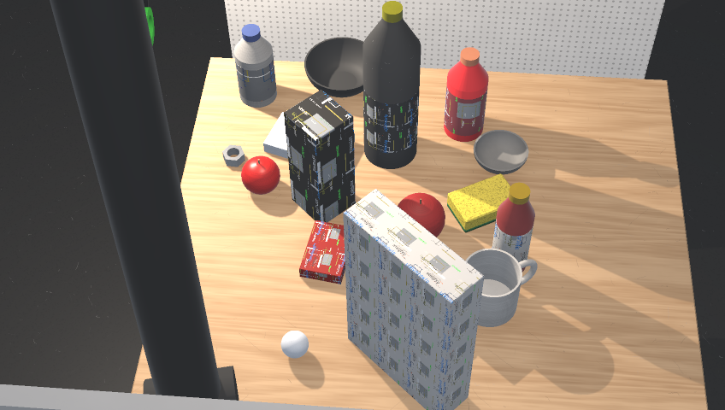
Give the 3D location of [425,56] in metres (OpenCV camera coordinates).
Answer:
(0.126, -0.296, 2.215)

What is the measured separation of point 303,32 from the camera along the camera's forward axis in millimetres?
2191

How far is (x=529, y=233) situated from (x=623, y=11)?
66.6 centimetres

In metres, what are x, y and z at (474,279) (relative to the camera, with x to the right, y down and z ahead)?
(0.134, 0.089, 1.321)

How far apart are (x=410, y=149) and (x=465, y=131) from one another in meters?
0.10

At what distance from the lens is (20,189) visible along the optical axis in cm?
283.2

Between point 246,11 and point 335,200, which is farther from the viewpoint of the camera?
point 246,11

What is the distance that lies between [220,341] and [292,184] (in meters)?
0.28

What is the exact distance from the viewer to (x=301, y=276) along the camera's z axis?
66.48 inches

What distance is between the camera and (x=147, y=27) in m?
1.01

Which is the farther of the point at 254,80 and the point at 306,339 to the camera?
the point at 254,80

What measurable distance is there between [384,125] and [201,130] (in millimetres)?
338

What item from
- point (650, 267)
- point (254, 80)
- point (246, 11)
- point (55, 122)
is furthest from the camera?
point (55, 122)

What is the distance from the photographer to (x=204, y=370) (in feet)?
4.34

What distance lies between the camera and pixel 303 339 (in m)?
1.58

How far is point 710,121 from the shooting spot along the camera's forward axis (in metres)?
2.95

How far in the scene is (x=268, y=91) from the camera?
74.51 inches

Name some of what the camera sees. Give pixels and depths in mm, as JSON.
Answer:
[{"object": "bottle", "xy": [391, 90], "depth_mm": 1677}, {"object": "bowl", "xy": [336, 67], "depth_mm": 1963}]
